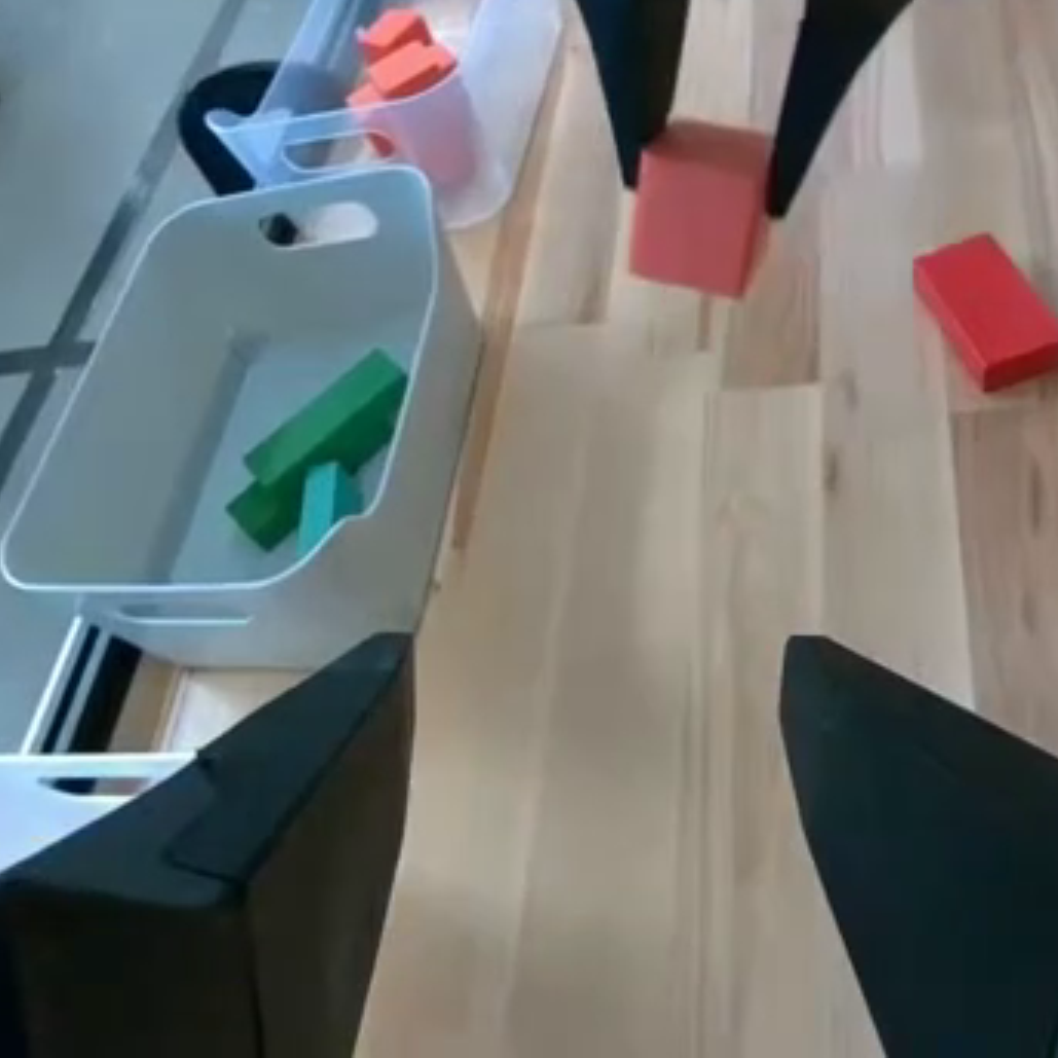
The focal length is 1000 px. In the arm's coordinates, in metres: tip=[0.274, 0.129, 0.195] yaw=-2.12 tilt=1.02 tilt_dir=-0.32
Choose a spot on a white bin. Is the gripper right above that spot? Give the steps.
White bin: at (248, 316)
Going straight down, the gripper lands at: (830, 1012)
Offset right in the image ≈ -0.215 m
Offset up in the image ≈ 0.311 m
Image right, in the arm's axes = (cos(yaw), sin(yaw)) = (cos(-2.12), sin(-2.12)) = (-0.522, -0.853)
Image up, in the arm's axes = (-sin(yaw), cos(yaw)) = (0.853, -0.522)
Move = offset right × image right + offset up × image up = -0.215 × (-0.522, -0.853) + 0.311 × (0.853, -0.522) = (0.378, 0.021) m
New position = tip + move = (0.274, 0.129) + (0.378, 0.021) = (0.652, 0.150) m
Distance to move = √(0.378² + 0.021²) = 0.379 m
Lined up (within 0.02 m)? 0.379 ≥ 0.02, so no
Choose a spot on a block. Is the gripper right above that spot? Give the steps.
Block: at (994, 316)
Going straight down, the gripper lands at: (830, 1012)
Offset right in the image ≈ 0.098 m
Offset up in the image ≈ 0.218 m
Image right, in the arm's axes = (cos(yaw), sin(yaw)) = (cos(-2.12), sin(-2.12)) = (-0.522, -0.853)
Image up, in the arm's axes = (-sin(yaw), cos(yaw)) = (0.853, -0.522)
Move = offset right × image right + offset up × image up = 0.098 × (-0.522, -0.853) + 0.218 × (0.853, -0.522) = (0.135, -0.197) m
New position = tip + move = (0.274, 0.129) + (0.135, -0.197) = (0.409, -0.068) m
Distance to move = √(0.135² + (-0.197)²) = 0.239 m
Lined up (within 0.02 m)? 0.239 ≥ 0.02, so no
